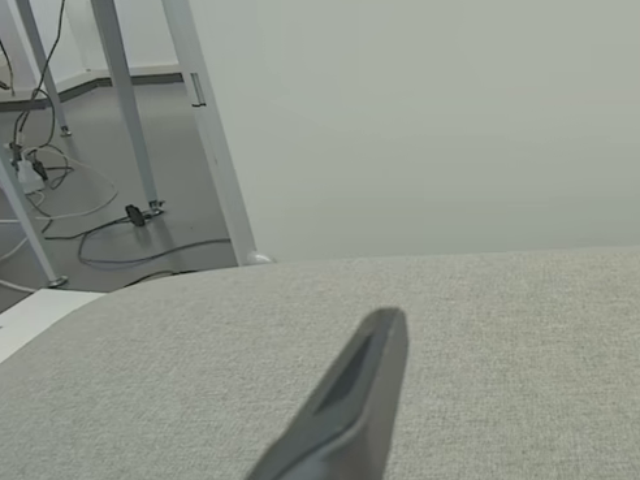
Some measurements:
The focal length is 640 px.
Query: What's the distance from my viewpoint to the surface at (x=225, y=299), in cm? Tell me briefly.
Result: 47.9 cm, roughly.
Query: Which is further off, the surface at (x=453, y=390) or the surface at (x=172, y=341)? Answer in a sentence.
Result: The more distant is the surface at (x=172, y=341).
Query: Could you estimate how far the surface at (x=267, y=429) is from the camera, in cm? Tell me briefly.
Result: Around 32.6 cm.
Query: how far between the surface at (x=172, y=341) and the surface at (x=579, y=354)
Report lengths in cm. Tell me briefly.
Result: About 25.8 cm, straight-line.
